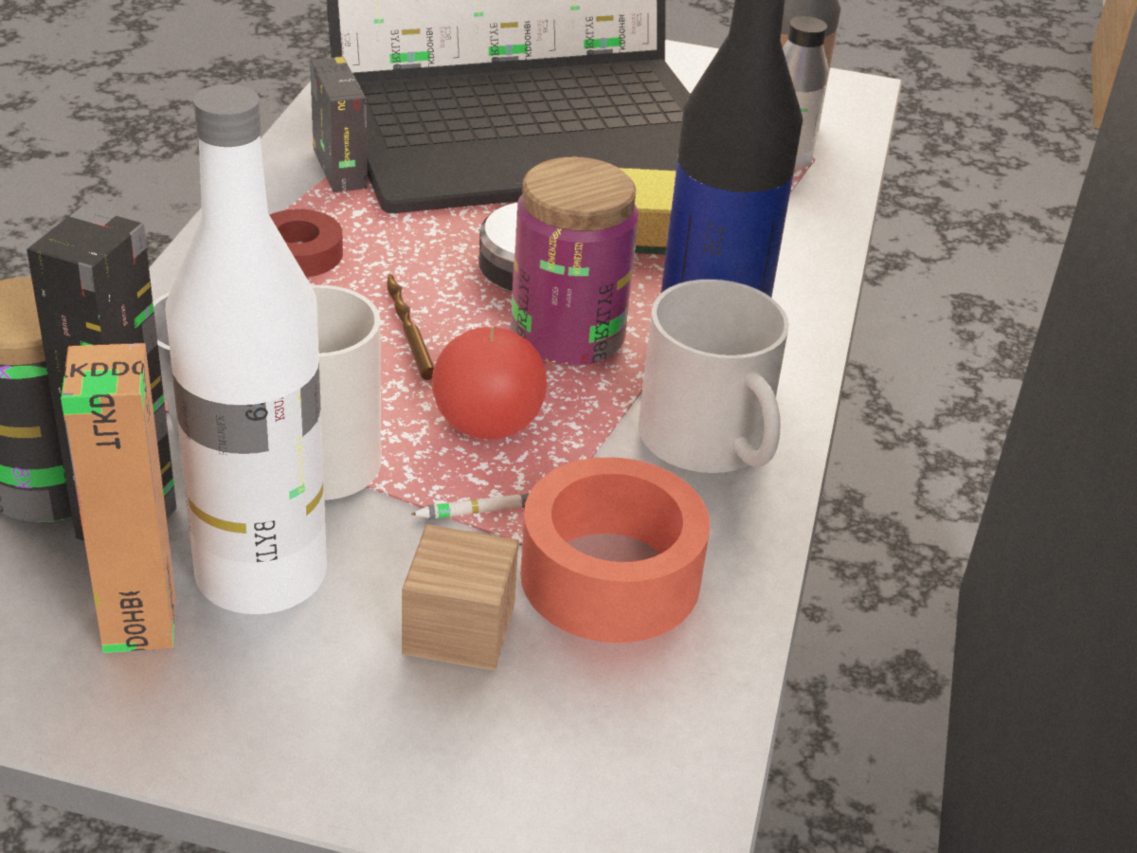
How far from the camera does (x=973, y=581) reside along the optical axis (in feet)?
5.704

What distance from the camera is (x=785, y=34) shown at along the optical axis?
132.9 cm

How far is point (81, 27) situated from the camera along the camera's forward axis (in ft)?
9.371

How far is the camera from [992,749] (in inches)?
53.26

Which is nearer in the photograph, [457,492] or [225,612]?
[225,612]

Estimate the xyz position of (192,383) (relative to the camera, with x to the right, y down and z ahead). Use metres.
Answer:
(-0.190, -0.022, 0.809)

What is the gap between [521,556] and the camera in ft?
3.059

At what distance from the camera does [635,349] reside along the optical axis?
1125 millimetres

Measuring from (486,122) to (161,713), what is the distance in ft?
2.174

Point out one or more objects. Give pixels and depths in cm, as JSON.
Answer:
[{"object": "box", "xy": [338, 124], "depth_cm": 122.8}, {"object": "block", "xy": [459, 597], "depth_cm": 85.0}]

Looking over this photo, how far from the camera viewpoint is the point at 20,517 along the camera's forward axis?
37.01 inches

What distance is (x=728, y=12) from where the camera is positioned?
3093 mm

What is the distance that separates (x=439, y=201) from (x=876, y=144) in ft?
1.322

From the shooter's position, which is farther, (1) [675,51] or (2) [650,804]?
(1) [675,51]

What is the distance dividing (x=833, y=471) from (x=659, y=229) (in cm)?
87.5

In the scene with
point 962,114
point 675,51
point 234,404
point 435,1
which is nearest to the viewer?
point 234,404

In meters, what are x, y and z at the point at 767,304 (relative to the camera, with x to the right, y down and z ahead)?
(0.128, -0.078, 1.026)

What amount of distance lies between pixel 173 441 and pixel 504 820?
14.15 inches
